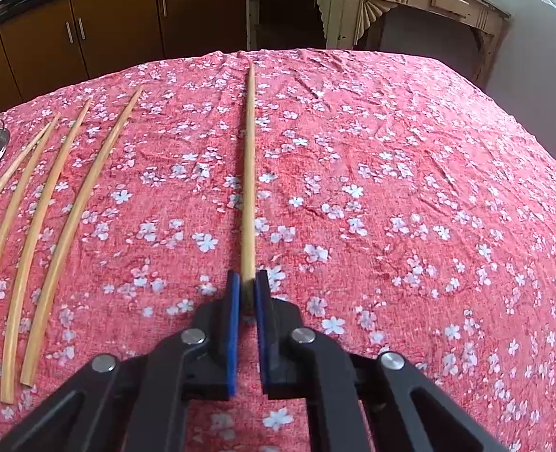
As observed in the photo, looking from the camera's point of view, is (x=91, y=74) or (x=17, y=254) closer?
(x=17, y=254)

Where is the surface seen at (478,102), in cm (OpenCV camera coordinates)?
(30.6, -17.5, 32.6)

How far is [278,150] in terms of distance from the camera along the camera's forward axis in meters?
0.195

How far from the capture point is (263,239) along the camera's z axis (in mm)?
148

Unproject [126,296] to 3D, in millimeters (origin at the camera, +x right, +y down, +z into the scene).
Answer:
(-71, 35, 120)

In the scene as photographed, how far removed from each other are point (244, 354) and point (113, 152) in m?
0.164

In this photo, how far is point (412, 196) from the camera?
0.179 metres

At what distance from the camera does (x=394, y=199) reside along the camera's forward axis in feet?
0.577

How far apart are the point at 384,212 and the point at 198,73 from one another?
230 mm

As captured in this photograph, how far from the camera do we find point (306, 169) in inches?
7.26

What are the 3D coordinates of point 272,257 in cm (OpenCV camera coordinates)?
(-0.3, 1.5, 14.3)

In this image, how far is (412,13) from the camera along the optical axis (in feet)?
3.147

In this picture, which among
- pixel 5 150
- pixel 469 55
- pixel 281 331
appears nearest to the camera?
pixel 281 331

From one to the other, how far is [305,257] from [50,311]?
13.4cm

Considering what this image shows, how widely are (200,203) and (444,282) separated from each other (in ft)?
0.477

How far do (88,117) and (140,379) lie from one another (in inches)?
9.50

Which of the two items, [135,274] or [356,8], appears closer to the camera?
[135,274]

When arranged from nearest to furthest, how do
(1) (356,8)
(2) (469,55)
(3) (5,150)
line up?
(3) (5,150) → (1) (356,8) → (2) (469,55)

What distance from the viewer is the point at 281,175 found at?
178mm

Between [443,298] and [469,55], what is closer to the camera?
[443,298]

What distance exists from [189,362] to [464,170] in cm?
24.6

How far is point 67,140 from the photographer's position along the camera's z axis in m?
0.177

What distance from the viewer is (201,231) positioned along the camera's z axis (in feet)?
0.483
